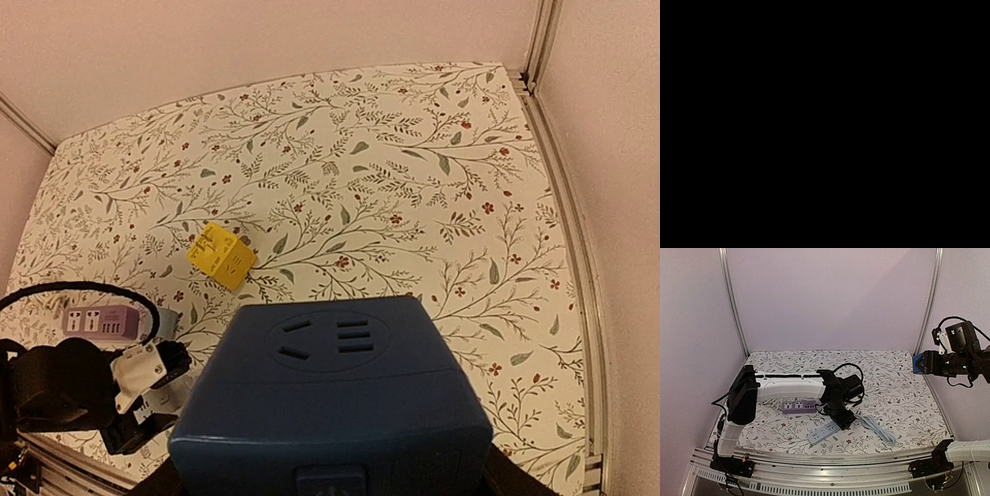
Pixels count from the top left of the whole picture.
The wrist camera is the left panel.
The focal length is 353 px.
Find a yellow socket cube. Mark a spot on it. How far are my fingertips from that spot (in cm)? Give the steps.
Where the fingertips would meet: at (336, 427), depth ≈ 9.3 cm
Yellow socket cube: at (221, 255), depth ≈ 41.9 cm
Ahead = object depth - fingertip depth = 41.9 - 9.3 = 32.6 cm
Right of the fingertips ≈ -13.5 cm
Down from the fingertips ≈ -4.1 cm
Straight-line distance = √(ahead² + right² + down²) = √(32.6² + (-13.5)² + (-4.1)²) = 35.5 cm
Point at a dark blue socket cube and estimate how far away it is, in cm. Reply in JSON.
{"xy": [330, 383], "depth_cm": 6.6}
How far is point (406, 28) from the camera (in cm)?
51.0
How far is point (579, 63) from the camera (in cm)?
38.8
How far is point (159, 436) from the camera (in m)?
0.399
